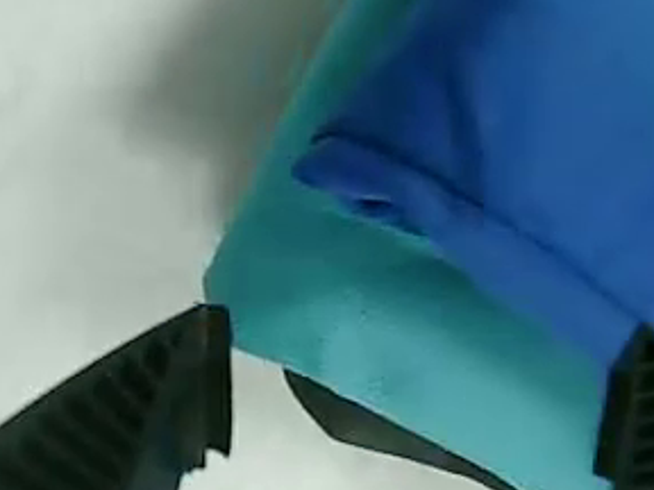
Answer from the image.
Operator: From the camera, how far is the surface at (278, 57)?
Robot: Estimated at 9.1 inches.
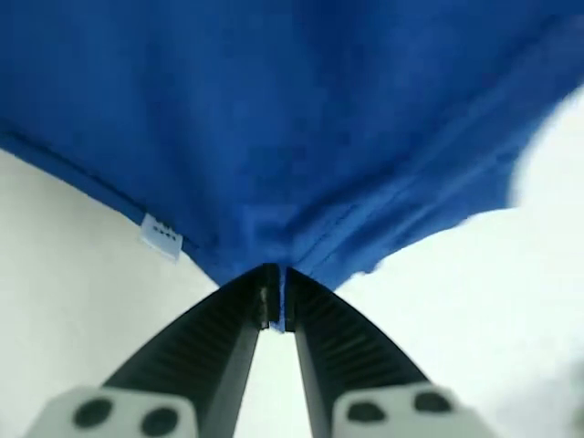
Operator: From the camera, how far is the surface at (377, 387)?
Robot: Estimated at 3.3 inches.
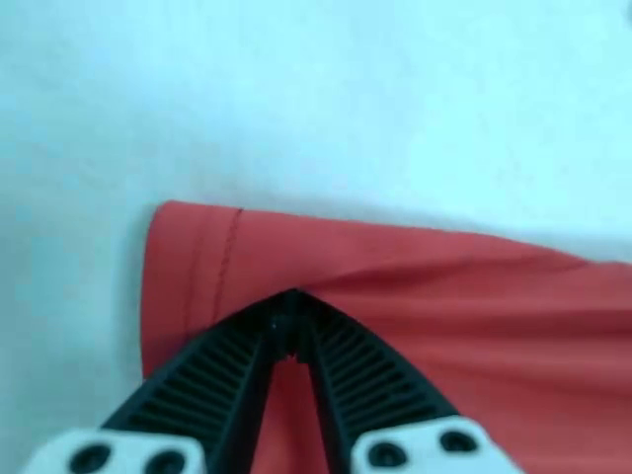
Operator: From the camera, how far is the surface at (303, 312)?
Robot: Estimated at 4.6 inches.
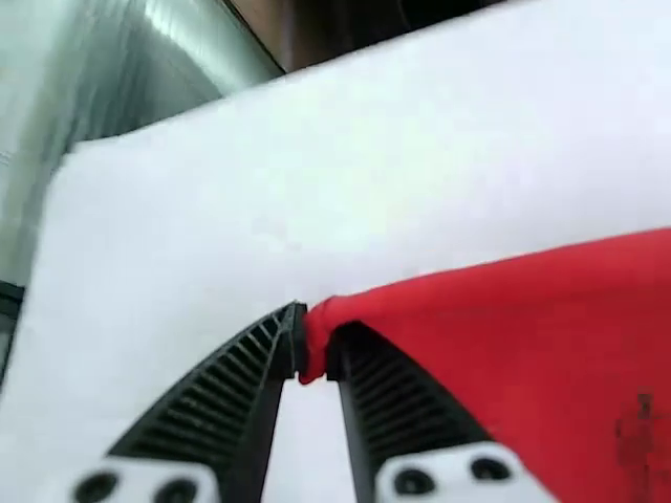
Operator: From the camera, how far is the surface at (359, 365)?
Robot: Estimated at 4.4 inches.
